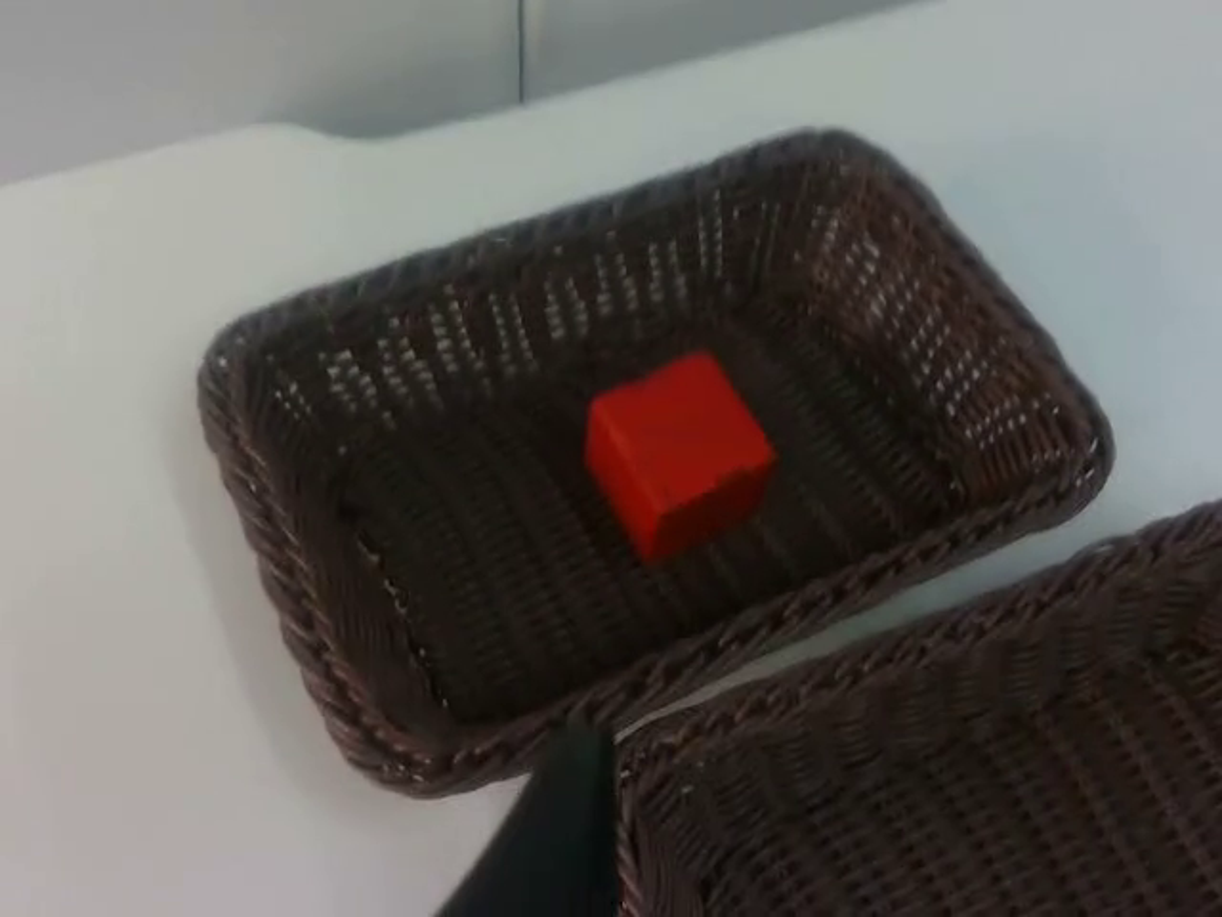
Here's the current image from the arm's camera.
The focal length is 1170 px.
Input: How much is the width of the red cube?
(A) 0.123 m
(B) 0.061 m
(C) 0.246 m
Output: (B) 0.061 m
